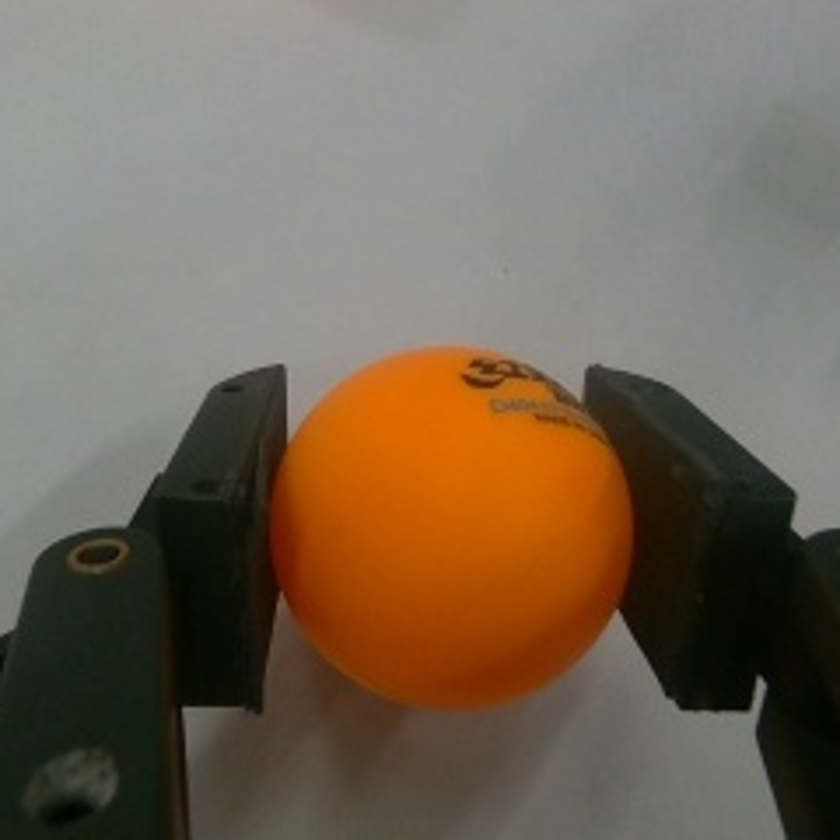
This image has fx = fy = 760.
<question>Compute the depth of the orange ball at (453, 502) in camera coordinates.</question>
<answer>Estimated at 3.0 inches.</answer>
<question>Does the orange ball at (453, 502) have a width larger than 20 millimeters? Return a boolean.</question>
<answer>True</answer>
